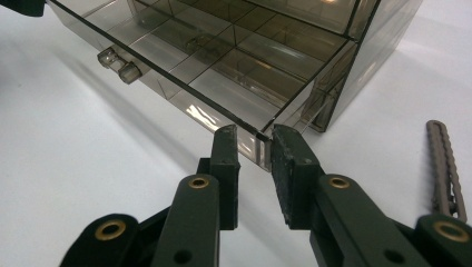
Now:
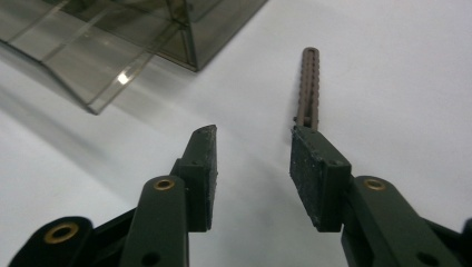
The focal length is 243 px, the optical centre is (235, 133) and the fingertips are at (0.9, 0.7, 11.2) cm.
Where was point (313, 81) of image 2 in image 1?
[448, 160]
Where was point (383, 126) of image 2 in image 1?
out of view
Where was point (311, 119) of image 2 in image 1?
[455, 205]
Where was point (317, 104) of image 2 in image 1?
[460, 187]
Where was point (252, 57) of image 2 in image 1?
[373, 123]
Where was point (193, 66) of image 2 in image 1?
[318, 126]
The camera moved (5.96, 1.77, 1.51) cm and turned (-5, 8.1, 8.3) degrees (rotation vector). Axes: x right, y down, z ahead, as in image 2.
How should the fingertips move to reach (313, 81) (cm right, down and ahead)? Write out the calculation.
In image 1: (448, 160)
Lens distortion: small
Without the rotation = (448, 160) rotated by (5, -8.1, -8.3) degrees = (394, 112)
Shift in x = 394 - 313 = 81 px
Pixels from centre = 394 - 235 = 159 px
Depth = (focal length * move right - pixels from centre * move ahead) / shift = (243 * 5.96 - 159 * 1.51) / 81 = (1448.28 - 240.09) / 81 = 1208.19 / 81 = 14.9 cm
Right of the camera = (x - centre x) * depth / focal length = (313 - 235) * 14.9 / 243 = 4.8 cm
Down from the camera = (y - centre y) * depth / focal length = (81 - 133) * 14.9 / 243 = -3.2 cm
From the fingertips = (right, down, depth) - fingertips = (4.8, -3.2, 14.9) - (0.9, 0.7, 11.2) = (3.9, -3.9, 3.7) cm
Between the fingers? no
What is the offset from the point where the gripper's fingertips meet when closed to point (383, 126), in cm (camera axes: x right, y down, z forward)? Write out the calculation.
In image 1: out of view, so can't triangulate
Depth ≈ 13.7 cm
Right of the camera = (x - centre x) * depth / focal length = (383 - 235) * 13.7 / 243 = 8.3 cm
Down from the camera = (y - centre y) * depth / focal length = (126 - 133) * 13.7 / 243 = -0.4 cm
From the fingertips = (right, down, depth) - fingertips = (8.3, -0.4, 13.7) - (0.9, 0.7, 11.2) = (7.4, -1.1, 2.5) cm
Between the fingers? no
